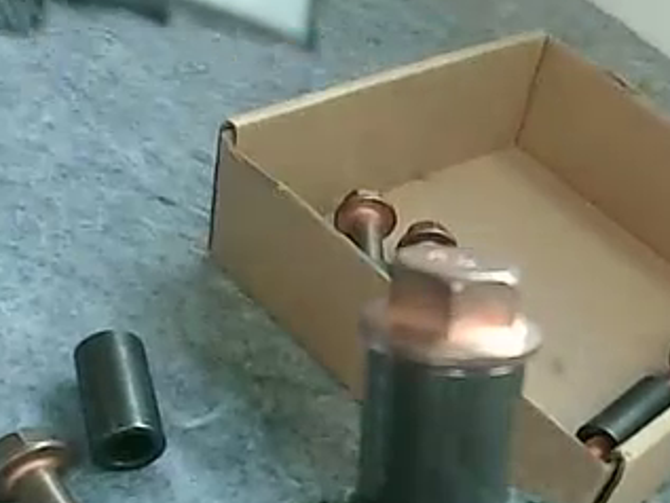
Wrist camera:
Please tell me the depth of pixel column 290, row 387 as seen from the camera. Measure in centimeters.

Approx. 27.5 centimeters.

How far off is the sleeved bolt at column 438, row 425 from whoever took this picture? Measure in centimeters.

Approx. 9.8 centimeters.

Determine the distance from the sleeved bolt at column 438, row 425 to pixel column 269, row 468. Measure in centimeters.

Approx. 16.2 centimeters.

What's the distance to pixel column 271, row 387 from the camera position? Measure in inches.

Approx. 10.8 inches.

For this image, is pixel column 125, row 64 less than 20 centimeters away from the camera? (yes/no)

No.

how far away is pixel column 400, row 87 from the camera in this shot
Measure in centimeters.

Approx. 32.0 centimeters.

